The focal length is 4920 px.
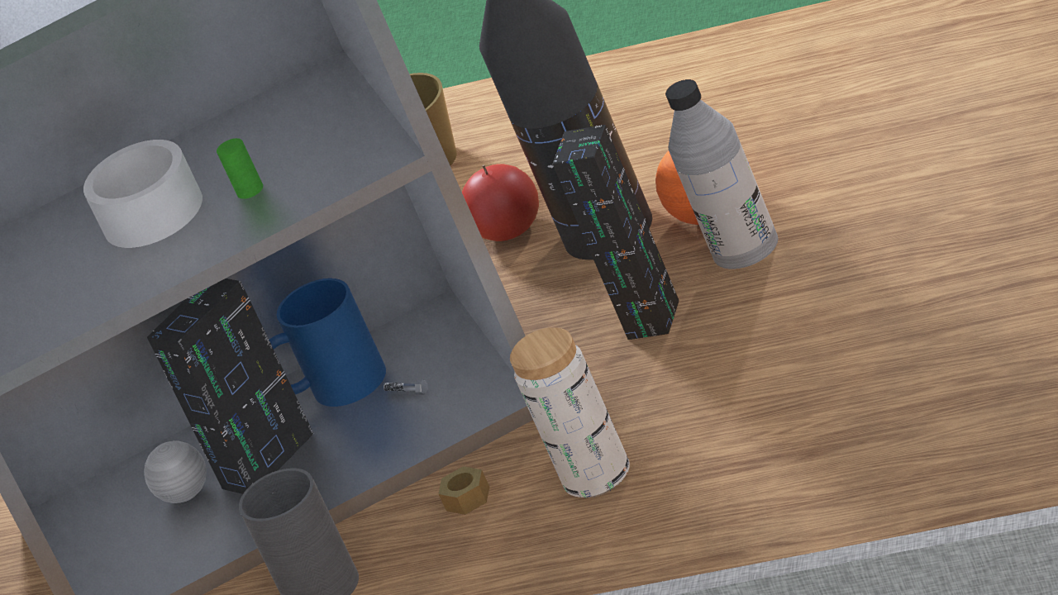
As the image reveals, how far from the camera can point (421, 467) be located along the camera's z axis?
4.42 metres

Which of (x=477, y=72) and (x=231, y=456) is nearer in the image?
(x=231, y=456)

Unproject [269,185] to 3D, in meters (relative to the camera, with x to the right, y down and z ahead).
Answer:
(-0.229, -0.098, 4.329)

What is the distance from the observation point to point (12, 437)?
4.54 meters

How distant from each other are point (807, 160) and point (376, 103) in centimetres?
46.5

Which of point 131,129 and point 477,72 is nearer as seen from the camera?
point 131,129

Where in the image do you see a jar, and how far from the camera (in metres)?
[569, 412], 4.247 metres

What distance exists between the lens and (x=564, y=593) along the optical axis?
4207mm

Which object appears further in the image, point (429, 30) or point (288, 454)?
point (429, 30)

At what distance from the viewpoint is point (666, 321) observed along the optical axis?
446.5cm

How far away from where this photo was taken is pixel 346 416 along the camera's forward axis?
4514 millimetres

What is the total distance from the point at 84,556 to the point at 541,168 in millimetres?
553

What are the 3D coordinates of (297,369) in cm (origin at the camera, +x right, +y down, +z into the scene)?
(-21.6, 6.8, 460.5)

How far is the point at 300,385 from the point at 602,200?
1.166ft

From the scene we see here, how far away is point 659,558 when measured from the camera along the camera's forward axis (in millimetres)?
4201

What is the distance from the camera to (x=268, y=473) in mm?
4472

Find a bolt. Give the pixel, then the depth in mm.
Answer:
[415, 387], 4493 mm

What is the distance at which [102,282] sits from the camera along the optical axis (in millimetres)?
4297

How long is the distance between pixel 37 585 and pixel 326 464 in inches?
11.46
